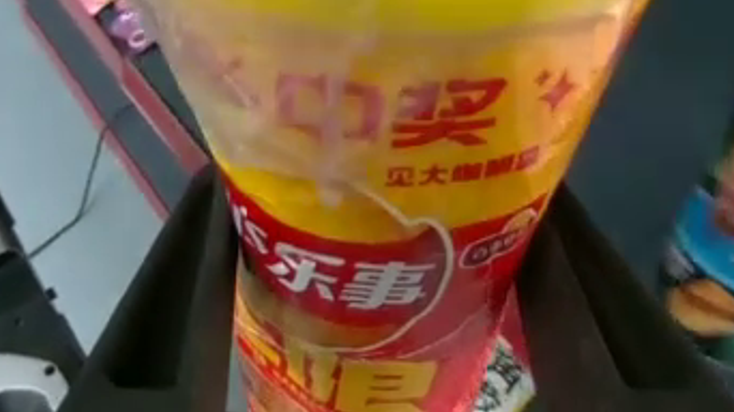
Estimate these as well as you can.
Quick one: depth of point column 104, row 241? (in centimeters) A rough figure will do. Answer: 142 centimeters
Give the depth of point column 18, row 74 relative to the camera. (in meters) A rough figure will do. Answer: 1.65 meters
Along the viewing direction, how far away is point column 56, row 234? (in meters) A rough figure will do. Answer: 1.42 meters
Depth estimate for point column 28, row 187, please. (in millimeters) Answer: 1475 millimeters
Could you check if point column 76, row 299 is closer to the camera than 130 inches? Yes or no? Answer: Yes
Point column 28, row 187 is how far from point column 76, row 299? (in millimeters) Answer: 299 millimeters
